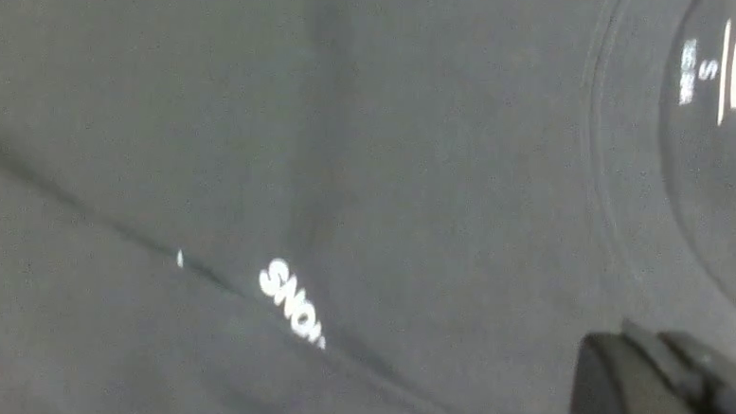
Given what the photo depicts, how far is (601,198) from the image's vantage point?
0.237 m

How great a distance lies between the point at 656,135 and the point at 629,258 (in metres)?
0.034

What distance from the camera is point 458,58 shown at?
0.763 feet

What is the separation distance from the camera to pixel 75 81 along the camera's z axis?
8.74 inches

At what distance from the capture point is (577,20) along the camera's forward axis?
235 mm

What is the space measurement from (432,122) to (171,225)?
0.075 meters

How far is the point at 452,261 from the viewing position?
233 mm

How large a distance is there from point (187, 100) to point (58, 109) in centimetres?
3.4

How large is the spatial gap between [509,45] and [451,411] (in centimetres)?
10.0

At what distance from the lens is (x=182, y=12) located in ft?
0.737

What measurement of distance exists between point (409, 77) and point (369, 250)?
0.048 m

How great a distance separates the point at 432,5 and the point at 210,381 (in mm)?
116

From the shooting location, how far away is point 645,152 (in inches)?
9.39

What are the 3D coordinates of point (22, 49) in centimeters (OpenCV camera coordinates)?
(-9.1, -4.1, 22.1)

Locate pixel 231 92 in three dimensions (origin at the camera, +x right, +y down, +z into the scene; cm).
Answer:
(-3.6, -3.0, 22.5)

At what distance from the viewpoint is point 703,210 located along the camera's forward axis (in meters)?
0.241

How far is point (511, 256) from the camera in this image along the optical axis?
0.771 feet

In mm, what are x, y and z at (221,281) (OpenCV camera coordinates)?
(-38, 20, 224)
